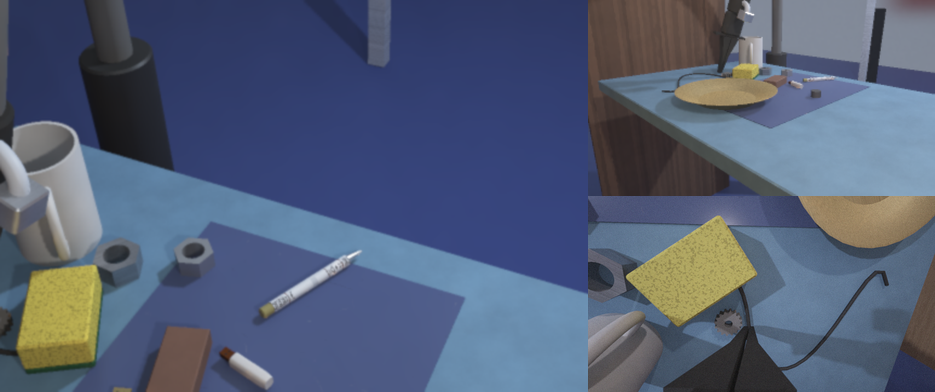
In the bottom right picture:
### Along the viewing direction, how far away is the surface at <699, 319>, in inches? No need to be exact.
6 inches from the camera.

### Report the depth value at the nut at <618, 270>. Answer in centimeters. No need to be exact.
Somewhere near 12 centimeters.

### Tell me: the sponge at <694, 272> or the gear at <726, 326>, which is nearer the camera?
That's the sponge.

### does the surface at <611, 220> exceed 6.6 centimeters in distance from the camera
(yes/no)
Yes

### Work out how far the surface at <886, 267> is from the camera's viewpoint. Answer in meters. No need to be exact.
0.20 meters from the camera.

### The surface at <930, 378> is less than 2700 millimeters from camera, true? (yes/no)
Yes

